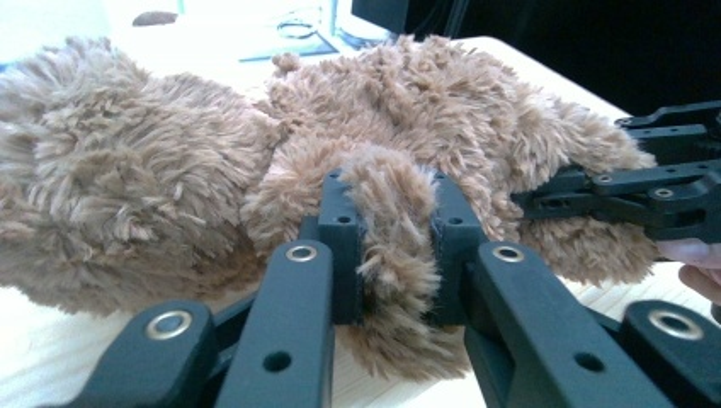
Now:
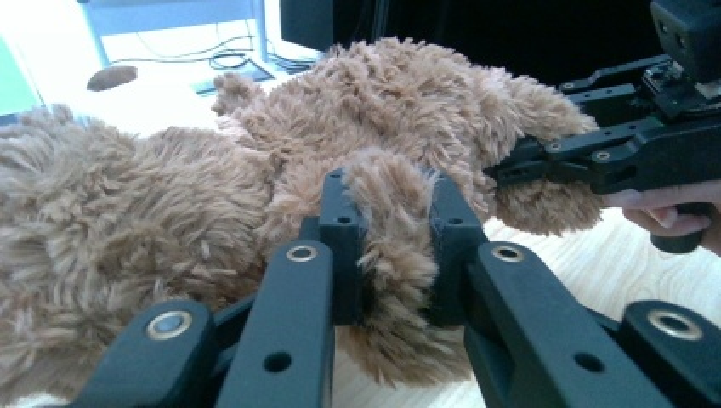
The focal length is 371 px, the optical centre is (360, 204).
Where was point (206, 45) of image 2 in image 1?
[276, 12]
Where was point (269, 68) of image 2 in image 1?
[335, 43]
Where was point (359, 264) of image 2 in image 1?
moved
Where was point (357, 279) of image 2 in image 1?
moved
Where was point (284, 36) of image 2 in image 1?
[355, 11]
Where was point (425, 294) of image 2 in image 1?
moved
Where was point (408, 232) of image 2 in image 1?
moved
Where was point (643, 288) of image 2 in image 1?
out of view
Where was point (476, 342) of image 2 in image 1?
on the gripper
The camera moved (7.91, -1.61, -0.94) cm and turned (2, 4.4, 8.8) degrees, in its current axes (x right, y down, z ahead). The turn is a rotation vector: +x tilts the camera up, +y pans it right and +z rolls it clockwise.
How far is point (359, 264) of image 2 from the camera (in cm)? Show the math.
Match in image 1: it moved, so can't triangulate
Depth ≈ 8.5 cm
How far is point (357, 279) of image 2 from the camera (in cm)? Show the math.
Match in image 1: it moved, so can't triangulate
Depth ≈ 8.4 cm
